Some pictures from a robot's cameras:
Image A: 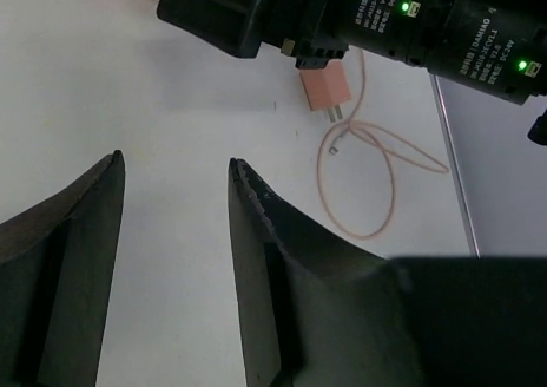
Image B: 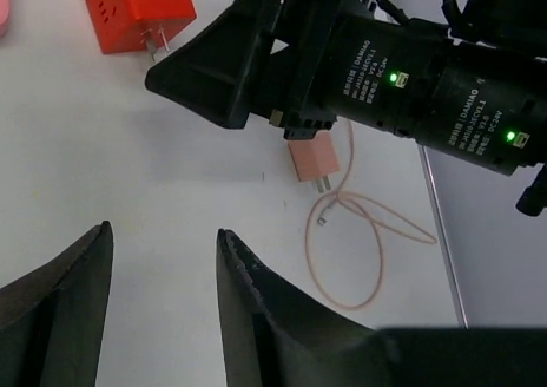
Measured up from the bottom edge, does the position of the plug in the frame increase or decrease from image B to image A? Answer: increase
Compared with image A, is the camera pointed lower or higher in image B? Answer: higher
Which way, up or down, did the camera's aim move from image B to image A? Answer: down
